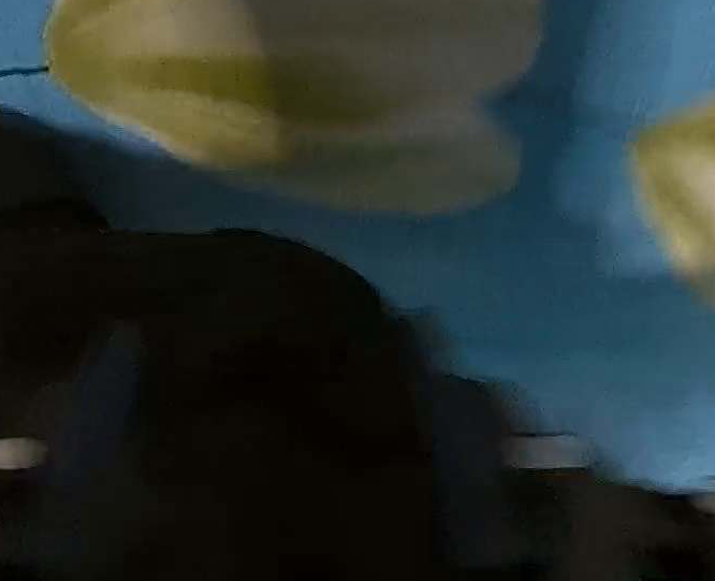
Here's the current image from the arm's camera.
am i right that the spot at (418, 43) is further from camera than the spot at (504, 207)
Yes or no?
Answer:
No
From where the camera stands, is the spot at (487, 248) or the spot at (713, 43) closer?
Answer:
The spot at (713, 43)
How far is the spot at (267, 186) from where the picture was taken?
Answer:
171 millimetres
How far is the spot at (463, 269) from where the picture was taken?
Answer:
176 millimetres
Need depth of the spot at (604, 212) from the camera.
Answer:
160 millimetres
